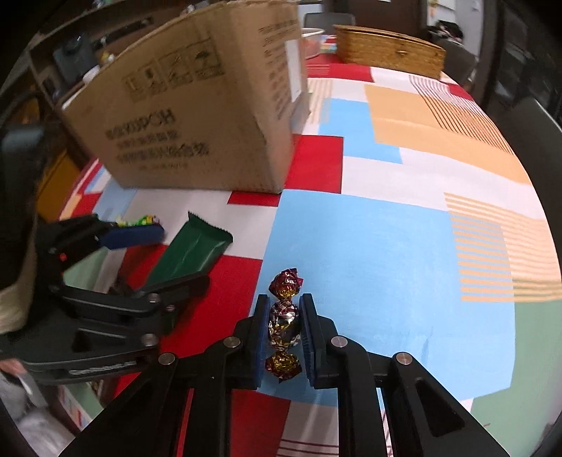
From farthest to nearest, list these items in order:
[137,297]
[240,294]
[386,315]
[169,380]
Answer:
[240,294] → [386,315] → [137,297] → [169,380]

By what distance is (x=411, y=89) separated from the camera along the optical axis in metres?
0.27

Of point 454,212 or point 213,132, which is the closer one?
point 213,132

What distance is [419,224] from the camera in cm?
14.8

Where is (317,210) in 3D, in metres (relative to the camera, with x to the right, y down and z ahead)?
(0.026, -0.025, 0.168)

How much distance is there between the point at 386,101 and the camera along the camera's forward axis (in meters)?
0.24

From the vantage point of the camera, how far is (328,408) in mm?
100

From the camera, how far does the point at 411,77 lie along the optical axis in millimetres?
300

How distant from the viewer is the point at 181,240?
0.16m

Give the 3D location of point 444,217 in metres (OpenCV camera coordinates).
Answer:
(0.136, -0.021, 0.148)

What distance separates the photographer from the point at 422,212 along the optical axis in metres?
0.15

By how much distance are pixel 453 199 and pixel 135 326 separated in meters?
0.25

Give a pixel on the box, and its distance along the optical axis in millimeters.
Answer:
(197, 116), 114 millimeters

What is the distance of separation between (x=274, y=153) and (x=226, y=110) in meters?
0.05

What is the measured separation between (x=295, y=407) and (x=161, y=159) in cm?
21.8

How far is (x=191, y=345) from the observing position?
13.1 centimetres

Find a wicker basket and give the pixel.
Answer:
(386, 49)

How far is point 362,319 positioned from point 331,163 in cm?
13.9

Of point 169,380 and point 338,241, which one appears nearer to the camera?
point 169,380
